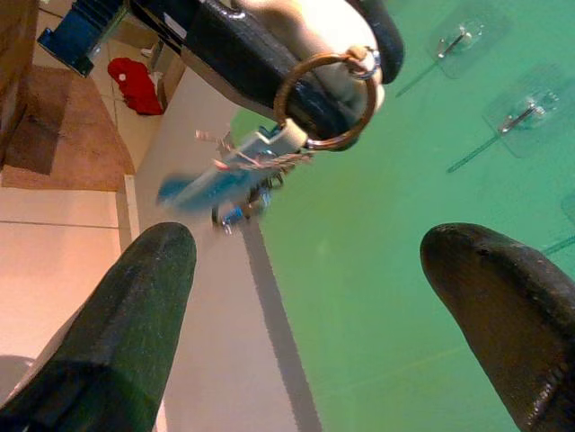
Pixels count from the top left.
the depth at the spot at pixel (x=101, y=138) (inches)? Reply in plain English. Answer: The z-distance from the camera to the spot at pixel (x=101, y=138) is 42.6 inches.
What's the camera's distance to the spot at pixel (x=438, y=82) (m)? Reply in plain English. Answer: The spot at pixel (x=438, y=82) has a depth from the camera of 0.321 metres.
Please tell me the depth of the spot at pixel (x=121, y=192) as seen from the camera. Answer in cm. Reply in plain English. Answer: From the lens, the spot at pixel (x=121, y=192) is about 100.8 centimetres away.
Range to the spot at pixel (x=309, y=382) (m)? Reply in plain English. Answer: Along the camera's viewing axis, the spot at pixel (x=309, y=382) is 0.389 metres out.
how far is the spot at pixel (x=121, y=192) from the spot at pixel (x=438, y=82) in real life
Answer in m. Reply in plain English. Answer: The real-world distance between the spot at pixel (x=438, y=82) and the spot at pixel (x=121, y=192) is approximately 0.911 metres.
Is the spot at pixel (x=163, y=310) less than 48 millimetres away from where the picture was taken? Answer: no
